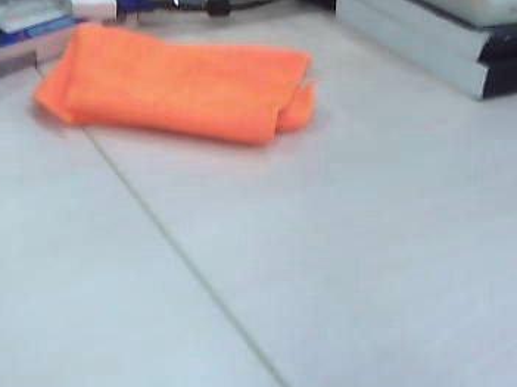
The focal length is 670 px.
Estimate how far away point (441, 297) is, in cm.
35.5
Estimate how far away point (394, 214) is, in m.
0.416
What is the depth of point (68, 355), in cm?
30.1
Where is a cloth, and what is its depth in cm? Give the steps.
Location: (118, 75)
Opposite edges: (50, 70), (312, 99)
Size in pixels = √((312 − 50)² + (99 − 70)²) = 264 px
True size ≈ 19.7 cm
Depth = focal length × true size / size in pixels = 670 × 19.7 / 264 = 50.0 cm
